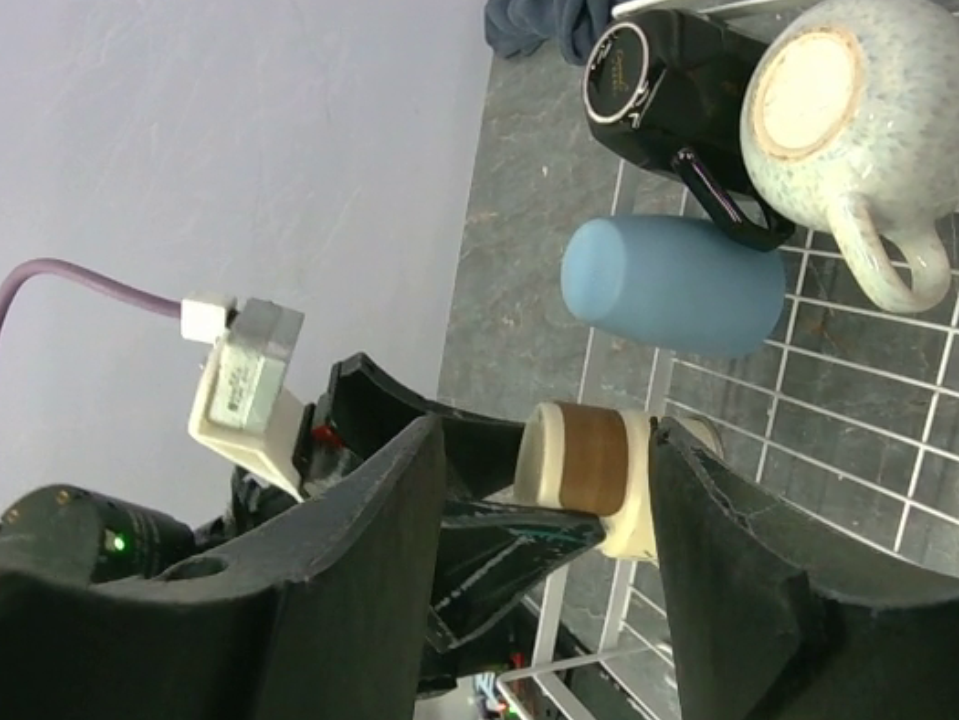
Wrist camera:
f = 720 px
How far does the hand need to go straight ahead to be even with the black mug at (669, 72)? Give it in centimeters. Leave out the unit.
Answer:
21.8
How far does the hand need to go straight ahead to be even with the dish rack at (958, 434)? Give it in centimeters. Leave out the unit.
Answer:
11.0
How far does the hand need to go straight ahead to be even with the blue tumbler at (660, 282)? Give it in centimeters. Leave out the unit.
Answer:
16.3
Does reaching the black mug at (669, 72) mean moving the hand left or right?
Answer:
right
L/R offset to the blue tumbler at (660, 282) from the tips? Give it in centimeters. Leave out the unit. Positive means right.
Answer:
5.4
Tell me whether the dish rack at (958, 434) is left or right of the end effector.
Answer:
right
